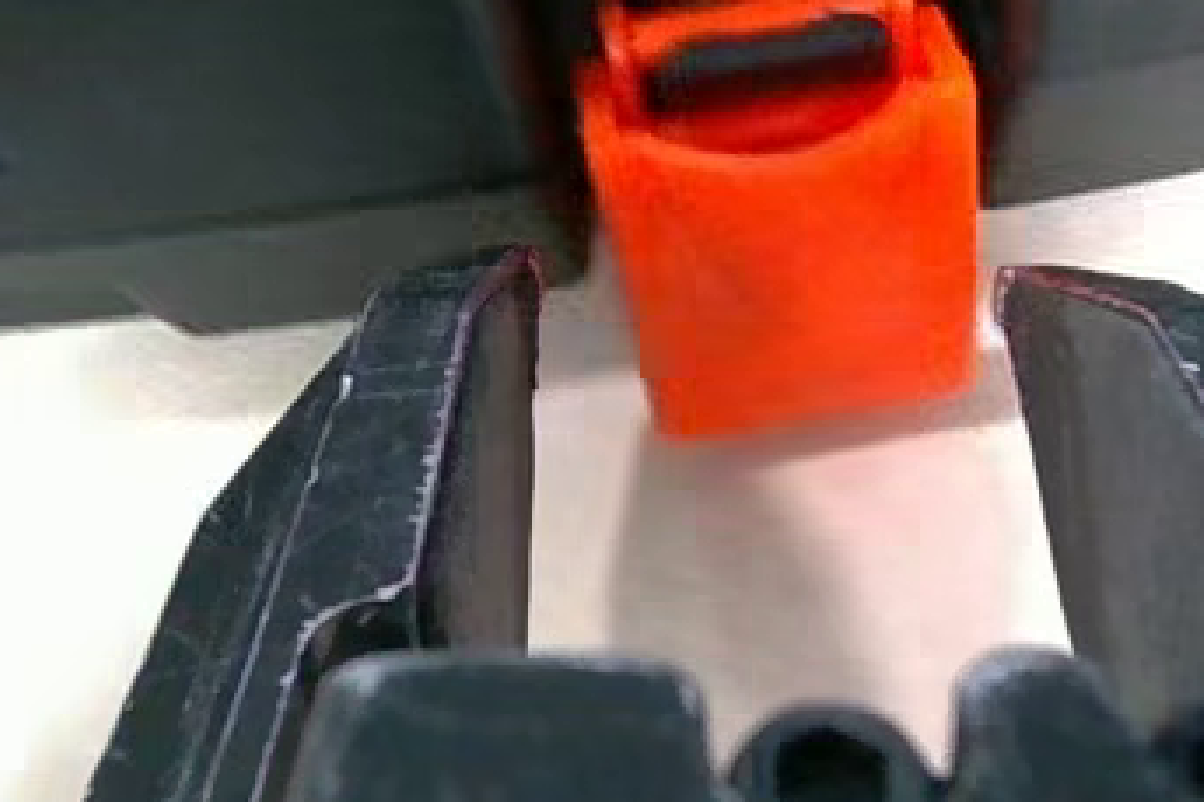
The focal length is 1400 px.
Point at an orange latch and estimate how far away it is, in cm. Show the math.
Location: (778, 134)
Opposite edges: (611, 230), (976, 162)
Size in the image = √((976 - 611)² + (230 - 162)²) = 371 px
Real size ≈ 2.5 cm
Distance = focal length × real size / size in the image = 1400 × 2.5 / 371 = 9.4 cm
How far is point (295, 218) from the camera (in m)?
0.103
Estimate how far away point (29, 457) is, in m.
0.128
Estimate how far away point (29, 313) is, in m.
0.122
